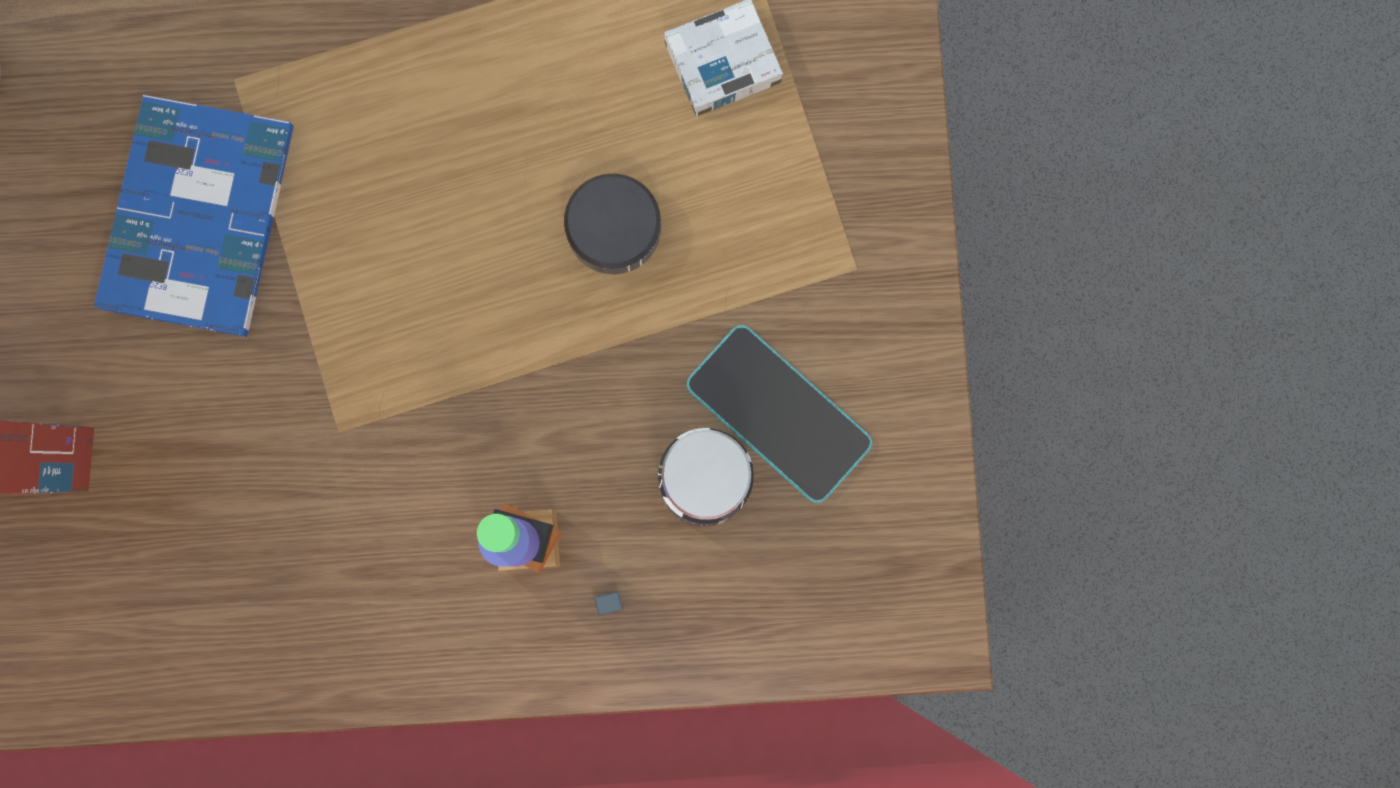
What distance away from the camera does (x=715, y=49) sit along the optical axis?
4.500ft

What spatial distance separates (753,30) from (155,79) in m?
0.541

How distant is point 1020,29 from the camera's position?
2.247 m

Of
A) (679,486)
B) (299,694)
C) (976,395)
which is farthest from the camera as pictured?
(976,395)

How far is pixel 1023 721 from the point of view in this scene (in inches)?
84.18

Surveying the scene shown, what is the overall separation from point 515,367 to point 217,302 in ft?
0.876

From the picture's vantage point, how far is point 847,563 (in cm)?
135.3

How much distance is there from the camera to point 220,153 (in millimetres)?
1372

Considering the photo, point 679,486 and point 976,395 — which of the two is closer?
point 679,486

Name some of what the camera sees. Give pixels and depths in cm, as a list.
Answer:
- phone (779, 414): 135.9 cm
- book (194, 216): 136.5 cm

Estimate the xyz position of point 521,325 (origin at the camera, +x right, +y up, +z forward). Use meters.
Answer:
(-0.159, 0.061, 1.371)

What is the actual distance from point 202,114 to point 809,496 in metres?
0.637

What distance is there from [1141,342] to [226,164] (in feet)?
4.406

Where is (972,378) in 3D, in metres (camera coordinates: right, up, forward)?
(0.387, 0.022, 2.190)

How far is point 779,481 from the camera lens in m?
1.361

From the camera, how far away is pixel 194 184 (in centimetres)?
136.8

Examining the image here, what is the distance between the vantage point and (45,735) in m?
1.329
